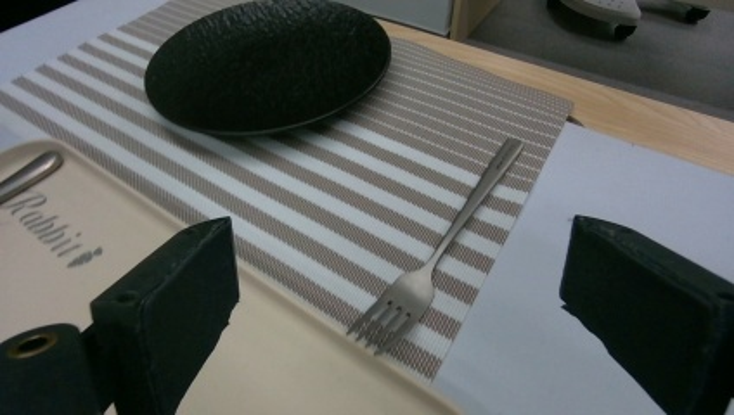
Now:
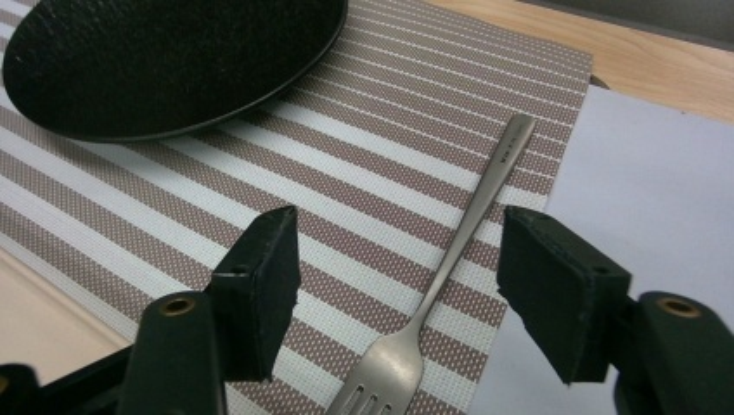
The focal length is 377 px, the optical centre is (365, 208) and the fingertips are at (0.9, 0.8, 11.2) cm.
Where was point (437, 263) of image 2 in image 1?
[445, 230]
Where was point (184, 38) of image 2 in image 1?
[267, 71]
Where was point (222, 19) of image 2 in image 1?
[296, 59]
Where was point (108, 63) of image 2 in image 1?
[212, 85]
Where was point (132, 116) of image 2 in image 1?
[233, 121]
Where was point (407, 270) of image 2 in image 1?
[423, 232]
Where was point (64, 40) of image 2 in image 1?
[182, 67]
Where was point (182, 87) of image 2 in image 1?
[267, 104]
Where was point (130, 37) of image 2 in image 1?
[228, 67]
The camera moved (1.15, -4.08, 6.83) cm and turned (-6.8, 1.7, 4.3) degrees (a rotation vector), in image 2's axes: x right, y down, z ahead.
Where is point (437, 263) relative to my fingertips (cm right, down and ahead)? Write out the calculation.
Same point in image 1: (445, 230)
Lens distortion: small
Corrected for the turn = (445, 230) rotated by (6.8, -1.7, -4.3) degrees = (433, 180)
Parallax in y = 180 - 263 = -83 px
Pixels from centre = 180 - 208 = -28 px
Depth = (focal length · move down - pixels from centre · move ahead) / parallax = (377 · (-4.08) - (-28) · 6.83) / (-83) = (-1538.16 - (-191.24)) / (-83) = -1346.92 / (-83) = 16.2 cm
Right of the camera = (x - centre x) · depth / focal length = (437 - 365) · 16.2 / 377 = 3.1 cm
Down from the camera = (y - centre y) · depth / focal length = (263 - 208) · 16.2 / 377 = 2.4 cm
From the fingertips = (right, down, depth) - fingertips = (3.1, 2.4, 16.2) - (0.9, 0.8, 11.2) = (2.2, 1.6, 5.0) cm
Between the fingers? no
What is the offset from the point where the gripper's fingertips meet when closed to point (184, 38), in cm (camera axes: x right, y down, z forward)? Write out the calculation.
Same point in image 1: (267, 71)
Lens distortion: small
Corrected for the turn = (267, 71) rotated by (6.8, -1.7, -4.3) degrees = (237, 25)
Parallax in x = 237 - 184 = 53 px
Pixels from centre = 237 - 365 = -128 px
Depth = (focal length · move right - pixels from centre · move ahead) / parallax = (377 · 1.15 - (-128) · 6.83) / 53 = (433.55 - (-874.24)) / 53 = 1307.79 / 53 = 24.7 cm
Right of the camera ≈ -12.0 cm
Down from the camera ≈ -11.2 cm
From the fingertips = (right, down, depth) - fingertips = (-12.0, -11.2, 24.7) - (0.9, 0.8, 11.2) = (-12.9, -12.0, 13.5) cm
Between the fingers? no
